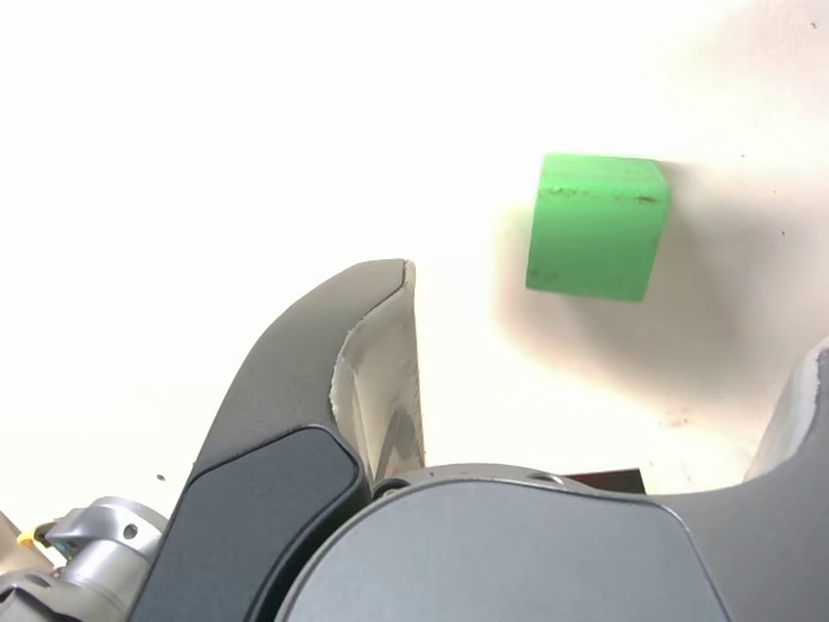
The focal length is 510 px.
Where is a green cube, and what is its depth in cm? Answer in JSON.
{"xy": [596, 227], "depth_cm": 16.2}
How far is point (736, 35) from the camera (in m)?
0.160
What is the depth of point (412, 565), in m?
0.053
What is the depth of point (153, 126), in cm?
23.2
